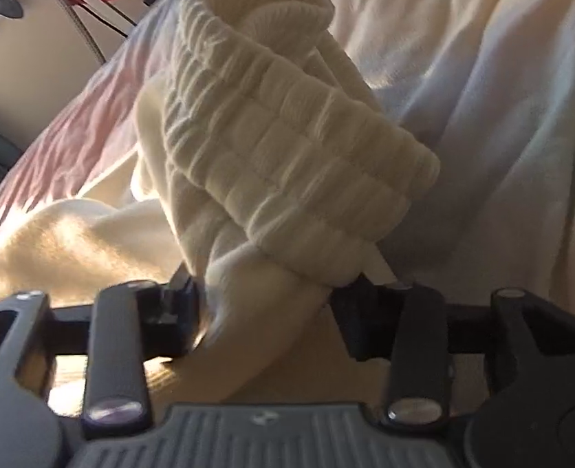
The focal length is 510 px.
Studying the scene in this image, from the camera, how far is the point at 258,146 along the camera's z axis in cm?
10.0

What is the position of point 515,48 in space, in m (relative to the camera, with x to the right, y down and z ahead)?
(0.103, -0.079, 0.202)

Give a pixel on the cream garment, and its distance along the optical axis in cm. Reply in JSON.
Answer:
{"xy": [294, 143], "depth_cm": 9.8}

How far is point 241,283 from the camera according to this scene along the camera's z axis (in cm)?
10.3

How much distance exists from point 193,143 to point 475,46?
0.613 feet

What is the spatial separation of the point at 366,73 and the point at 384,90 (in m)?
0.023

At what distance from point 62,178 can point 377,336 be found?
1.841ft

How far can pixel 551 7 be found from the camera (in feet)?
0.642

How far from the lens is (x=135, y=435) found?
60mm

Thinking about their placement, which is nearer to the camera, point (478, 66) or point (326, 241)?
point (326, 241)

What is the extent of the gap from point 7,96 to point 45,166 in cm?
141.6

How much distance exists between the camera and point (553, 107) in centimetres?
17.8

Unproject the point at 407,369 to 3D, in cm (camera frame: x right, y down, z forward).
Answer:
(1.8, 2.0, 7.3)

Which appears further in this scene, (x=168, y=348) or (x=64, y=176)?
(x=64, y=176)

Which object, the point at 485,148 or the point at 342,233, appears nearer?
the point at 342,233

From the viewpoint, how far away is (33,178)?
62.7 cm

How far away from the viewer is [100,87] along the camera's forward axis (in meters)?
0.609

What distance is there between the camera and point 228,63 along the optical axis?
9.8 centimetres
